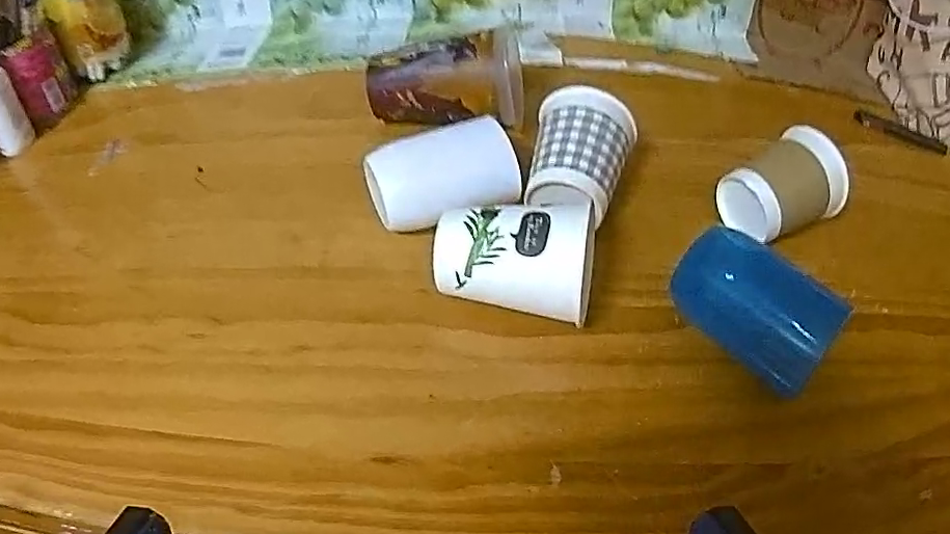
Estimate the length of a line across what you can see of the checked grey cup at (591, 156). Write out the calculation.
Physical size ≈ 6.1 cm
Edges: (536, 135), (623, 168)
Apparent size = √((623 − 536)² + (168 − 135)²) = 93 px
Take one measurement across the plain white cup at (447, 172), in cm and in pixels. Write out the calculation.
Physical size ≈ 9.7 cm
Edges: (370, 199), (514, 150)
Apparent size = √((514 − 370)² + (199 − 150)²) = 152 px
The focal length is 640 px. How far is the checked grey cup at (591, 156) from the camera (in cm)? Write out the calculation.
Distance from the camera = focal length × physical size ÷ apparent size = 640 × 6.1 ÷ 93 = 42.0 cm
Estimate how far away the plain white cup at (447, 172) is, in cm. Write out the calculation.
Distance from the camera = focal length × physical size ÷ apparent size = 640 × 9.7 ÷ 152 = 40.8 cm
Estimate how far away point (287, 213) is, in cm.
44.6
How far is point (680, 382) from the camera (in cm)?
34.6
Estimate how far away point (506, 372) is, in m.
0.358
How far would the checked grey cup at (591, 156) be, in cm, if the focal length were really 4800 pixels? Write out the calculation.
Distance from the camera = focal length × physical size ÷ apparent size = 4800 × 6.1 ÷ 93 = 314.8 cm
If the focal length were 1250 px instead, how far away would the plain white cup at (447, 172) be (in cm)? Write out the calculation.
Distance from the camera = focal length × physical size ÷ apparent size = 1250 × 9.7 ÷ 152 = 79.8 cm
